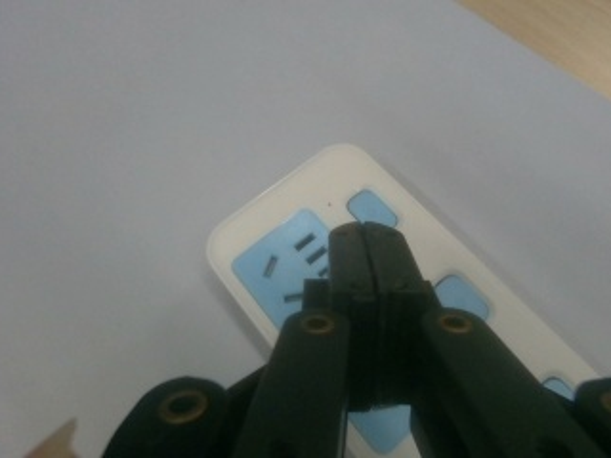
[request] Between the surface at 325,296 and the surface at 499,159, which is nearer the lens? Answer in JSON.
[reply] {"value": "surface at 325,296"}
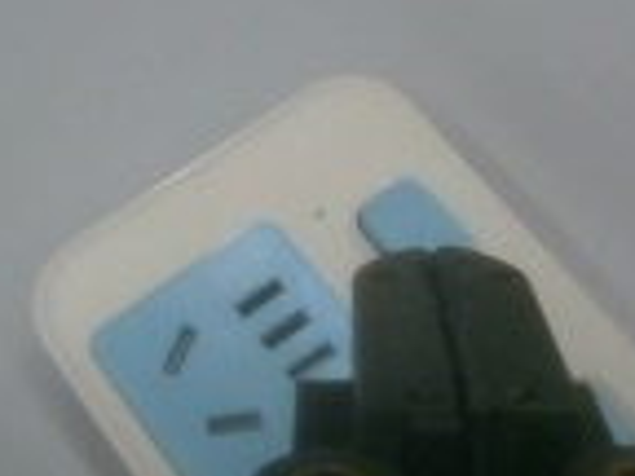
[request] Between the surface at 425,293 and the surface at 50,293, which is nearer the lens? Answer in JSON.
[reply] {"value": "surface at 425,293"}
